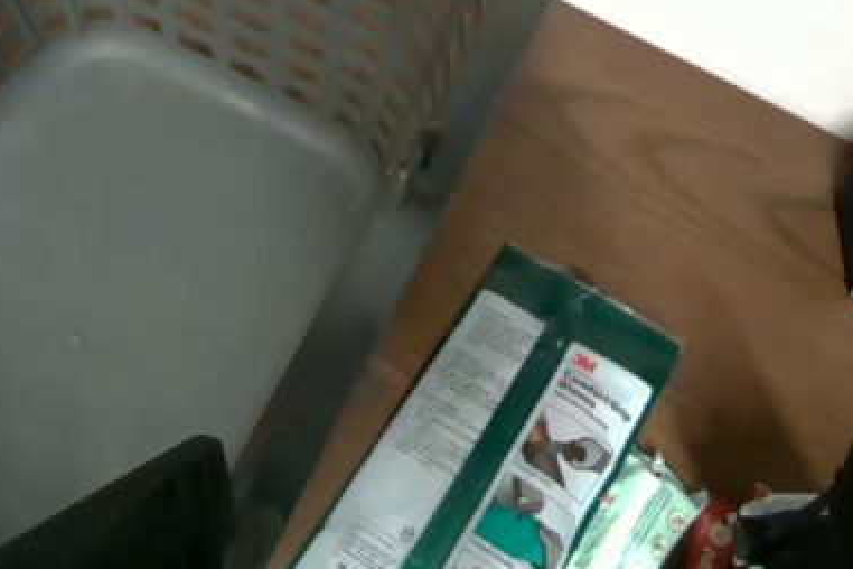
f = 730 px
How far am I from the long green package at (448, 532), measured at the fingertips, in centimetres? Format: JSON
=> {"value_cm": 34.3}
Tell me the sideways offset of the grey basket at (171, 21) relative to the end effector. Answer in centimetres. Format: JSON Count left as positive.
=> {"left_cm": 21.4}
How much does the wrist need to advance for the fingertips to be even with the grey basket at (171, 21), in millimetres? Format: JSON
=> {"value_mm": 371}
